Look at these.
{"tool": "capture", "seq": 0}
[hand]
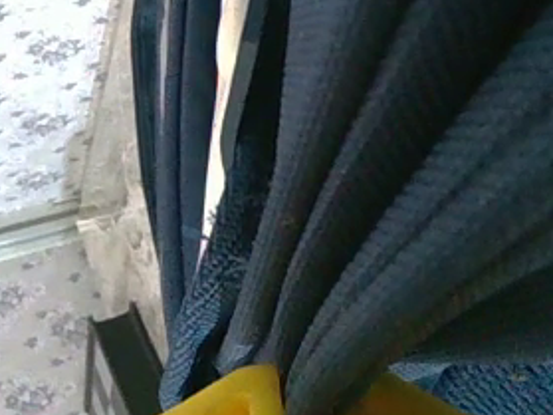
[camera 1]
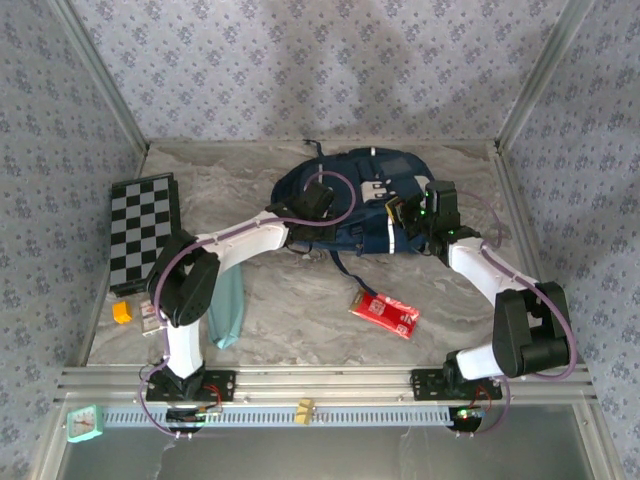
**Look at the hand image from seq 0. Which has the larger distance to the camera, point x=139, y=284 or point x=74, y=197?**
point x=74, y=197

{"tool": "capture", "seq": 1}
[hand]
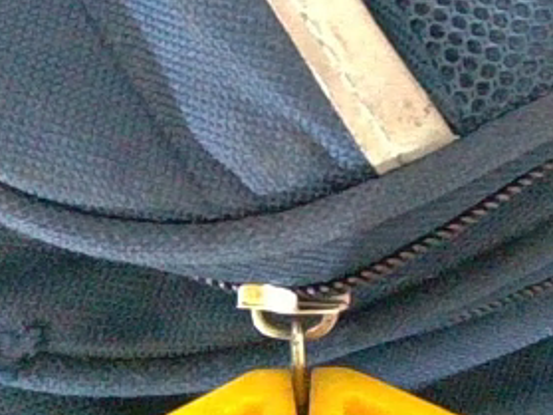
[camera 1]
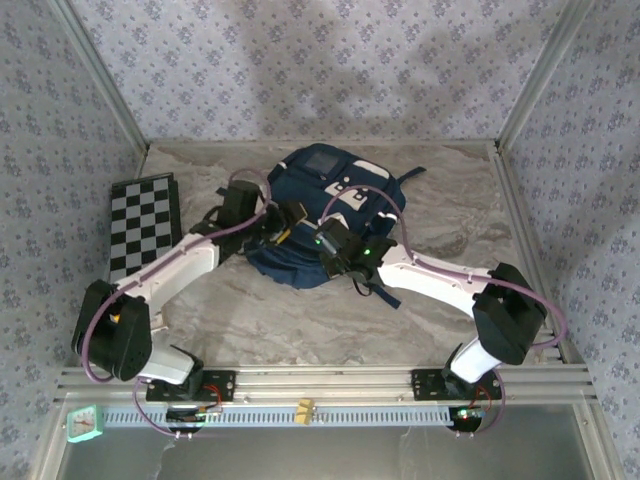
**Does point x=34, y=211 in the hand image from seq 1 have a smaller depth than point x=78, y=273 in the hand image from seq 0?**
Yes

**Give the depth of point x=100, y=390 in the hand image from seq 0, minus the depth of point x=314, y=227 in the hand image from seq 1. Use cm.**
67.5

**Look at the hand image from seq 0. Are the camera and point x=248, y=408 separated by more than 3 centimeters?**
Yes

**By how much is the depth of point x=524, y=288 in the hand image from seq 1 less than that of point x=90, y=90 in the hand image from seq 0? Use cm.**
62.0

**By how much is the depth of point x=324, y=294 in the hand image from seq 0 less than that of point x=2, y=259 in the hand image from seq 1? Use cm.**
2.3

